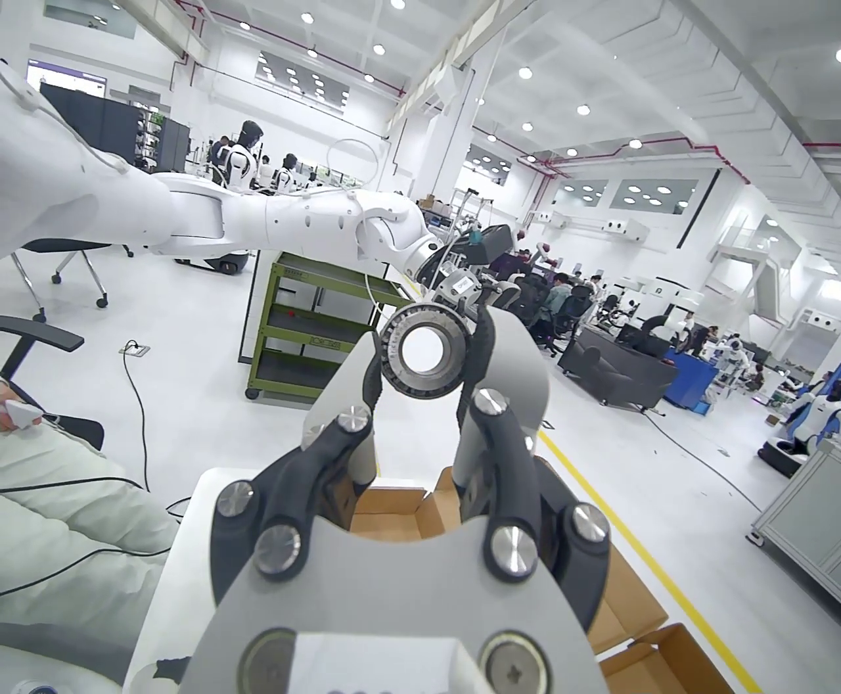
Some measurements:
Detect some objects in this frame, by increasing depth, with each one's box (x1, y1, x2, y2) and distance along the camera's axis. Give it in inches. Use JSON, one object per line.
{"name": "green utility cart", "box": [245, 253, 413, 401], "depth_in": 71.8}
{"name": "blue box", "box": [664, 349, 718, 411], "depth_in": 106.7}
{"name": "black office chair", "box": [507, 273, 550, 327], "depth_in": 128.1}
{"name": "white humanoid robot", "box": [717, 338, 750, 385], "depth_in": 130.5}
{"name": "black cabinet", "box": [40, 83, 189, 172], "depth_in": 131.3}
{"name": "black office chair", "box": [546, 285, 593, 357], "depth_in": 134.1}

